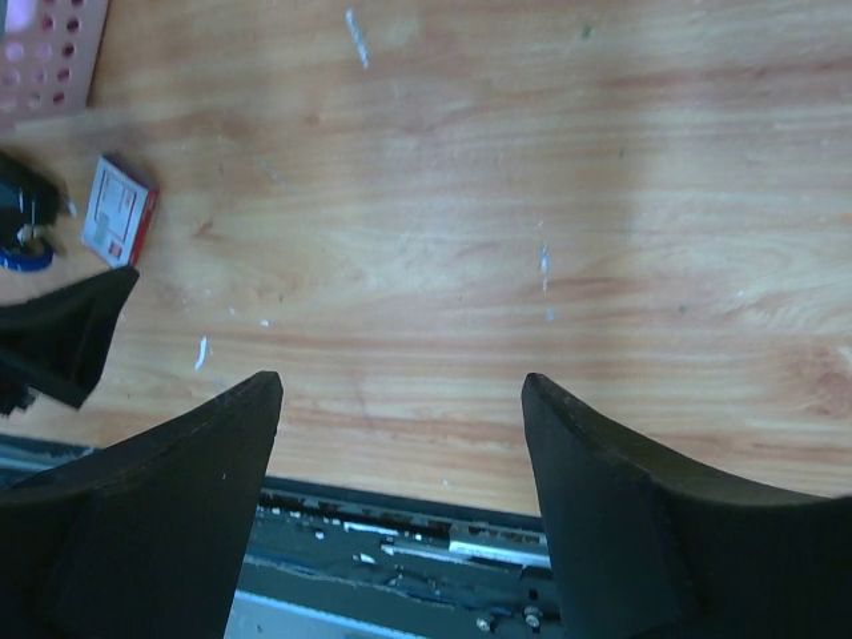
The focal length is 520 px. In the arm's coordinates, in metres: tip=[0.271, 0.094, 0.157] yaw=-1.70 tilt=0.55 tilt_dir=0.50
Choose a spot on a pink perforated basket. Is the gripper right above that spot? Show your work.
Pink perforated basket: at (51, 40)
Spot straight below the gripper: (502, 245)
Error right in the image ~ -0.238 m
Error up in the image ~ 0.098 m
Image right, in the arm's axes = (cos(yaw), sin(yaw)) = (cos(-1.70), sin(-1.70)) = (-0.129, -0.992)
Image up, in the arm's axes = (-sin(yaw), cos(yaw)) = (0.992, -0.129)
Move = error right * image right + error up * image up = -0.238 * (-0.129, -0.992) + 0.098 * (0.992, -0.129) = (0.128, 0.223) m
Goal = tip + move = (0.271, 0.094) + (0.128, 0.223) = (0.399, 0.317) m
Length of the move = sqrt(0.128**2 + 0.223**2) = 0.257 m
Lined up (within 0.02 m)? 0.257 >= 0.02, so no
